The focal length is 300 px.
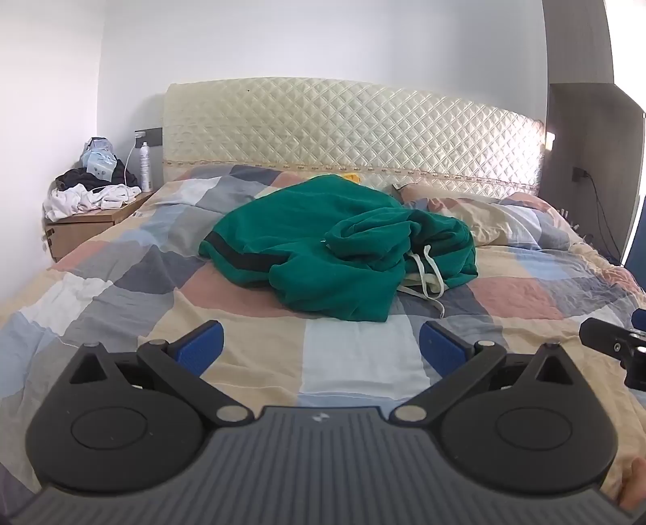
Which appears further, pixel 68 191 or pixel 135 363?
pixel 68 191

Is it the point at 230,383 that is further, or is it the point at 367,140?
the point at 367,140

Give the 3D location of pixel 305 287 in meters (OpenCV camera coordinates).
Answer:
(-0.032, 0.058, 0.545)

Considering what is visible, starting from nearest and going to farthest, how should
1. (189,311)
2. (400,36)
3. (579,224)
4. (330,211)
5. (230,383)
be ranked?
(230,383) → (189,311) → (330,211) → (400,36) → (579,224)

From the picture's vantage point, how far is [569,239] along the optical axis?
36.58 inches

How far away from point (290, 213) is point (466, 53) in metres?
1.232

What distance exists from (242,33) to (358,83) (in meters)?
0.580

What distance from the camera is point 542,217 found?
3.084 feet

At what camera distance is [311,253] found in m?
0.606

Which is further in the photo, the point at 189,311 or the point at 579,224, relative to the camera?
the point at 579,224

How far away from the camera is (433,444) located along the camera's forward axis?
0.050 meters

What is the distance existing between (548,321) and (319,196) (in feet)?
2.173

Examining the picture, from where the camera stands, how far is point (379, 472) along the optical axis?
0.145ft

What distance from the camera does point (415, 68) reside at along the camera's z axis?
1172 millimetres

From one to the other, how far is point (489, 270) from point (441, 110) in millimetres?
838

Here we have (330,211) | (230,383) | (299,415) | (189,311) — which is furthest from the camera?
(330,211)

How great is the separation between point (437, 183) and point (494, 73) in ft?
2.308

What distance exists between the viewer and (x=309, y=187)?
0.900 metres

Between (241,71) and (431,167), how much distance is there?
3.148 ft

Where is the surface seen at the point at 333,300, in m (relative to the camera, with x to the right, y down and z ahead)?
(0.018, 0.080, 0.545)

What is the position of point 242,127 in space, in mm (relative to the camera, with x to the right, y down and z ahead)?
(-342, -535, 1181)

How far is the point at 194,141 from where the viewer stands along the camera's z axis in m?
1.199

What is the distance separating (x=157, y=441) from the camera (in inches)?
1.85
